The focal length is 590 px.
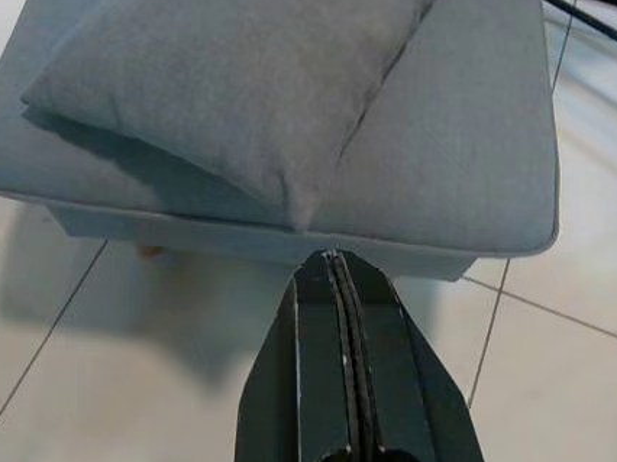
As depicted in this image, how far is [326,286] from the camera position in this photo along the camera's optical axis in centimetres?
9.2

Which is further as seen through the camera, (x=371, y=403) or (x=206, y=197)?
(x=206, y=197)

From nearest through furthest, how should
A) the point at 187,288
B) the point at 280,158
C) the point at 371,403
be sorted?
the point at 371,403 < the point at 280,158 < the point at 187,288

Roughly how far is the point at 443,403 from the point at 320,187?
0.34 metres

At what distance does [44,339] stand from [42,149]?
1.309 ft

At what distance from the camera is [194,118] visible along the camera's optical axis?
393 millimetres

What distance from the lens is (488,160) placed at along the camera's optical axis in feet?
1.52

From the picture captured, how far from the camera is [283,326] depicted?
0.09 m

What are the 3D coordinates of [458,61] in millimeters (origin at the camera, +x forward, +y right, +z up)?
(490, 125, 143)

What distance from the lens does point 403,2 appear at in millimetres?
481

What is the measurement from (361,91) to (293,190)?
0.10 metres

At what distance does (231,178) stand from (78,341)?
46.6 centimetres

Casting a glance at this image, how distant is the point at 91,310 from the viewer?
776mm

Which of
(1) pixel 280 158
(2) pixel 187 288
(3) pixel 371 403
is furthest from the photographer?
(2) pixel 187 288

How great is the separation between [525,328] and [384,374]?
0.74m

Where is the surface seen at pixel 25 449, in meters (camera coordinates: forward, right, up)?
(0.689, -0.331, -0.255)

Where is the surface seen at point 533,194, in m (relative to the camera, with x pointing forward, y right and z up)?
(0.460, 0.173, 0.029)

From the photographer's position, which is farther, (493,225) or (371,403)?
(493,225)

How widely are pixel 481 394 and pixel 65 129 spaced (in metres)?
0.55

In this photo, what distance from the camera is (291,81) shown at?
15.92 inches

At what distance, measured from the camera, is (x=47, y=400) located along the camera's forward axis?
2.351 ft

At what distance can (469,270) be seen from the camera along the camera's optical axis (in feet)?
2.63

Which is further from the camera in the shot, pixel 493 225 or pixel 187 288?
pixel 187 288
